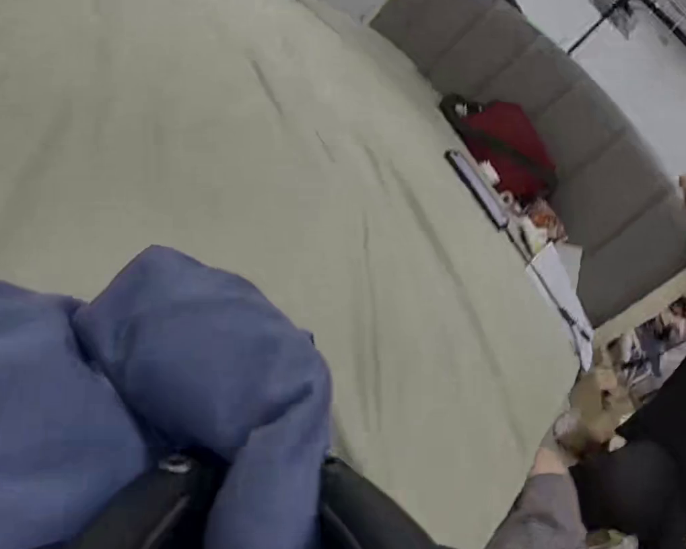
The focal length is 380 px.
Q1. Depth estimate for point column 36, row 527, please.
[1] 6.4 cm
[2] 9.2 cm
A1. 1

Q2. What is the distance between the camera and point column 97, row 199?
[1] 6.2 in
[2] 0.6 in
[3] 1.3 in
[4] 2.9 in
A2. 1

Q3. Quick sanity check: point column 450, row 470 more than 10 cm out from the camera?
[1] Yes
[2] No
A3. 1

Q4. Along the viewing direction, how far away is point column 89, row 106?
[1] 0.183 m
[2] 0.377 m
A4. 1

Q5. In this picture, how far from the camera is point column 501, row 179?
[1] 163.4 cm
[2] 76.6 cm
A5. 2

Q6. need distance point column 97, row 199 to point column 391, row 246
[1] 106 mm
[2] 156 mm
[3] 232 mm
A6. 3

